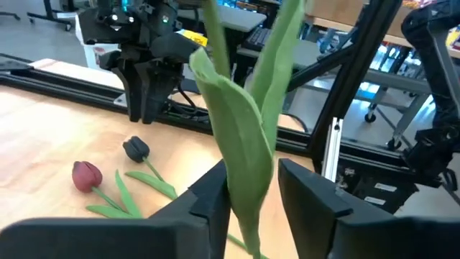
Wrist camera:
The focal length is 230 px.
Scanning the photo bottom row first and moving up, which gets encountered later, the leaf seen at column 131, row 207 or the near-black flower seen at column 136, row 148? The near-black flower.
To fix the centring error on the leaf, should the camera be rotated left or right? Left.
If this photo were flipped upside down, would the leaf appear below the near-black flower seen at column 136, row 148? No.
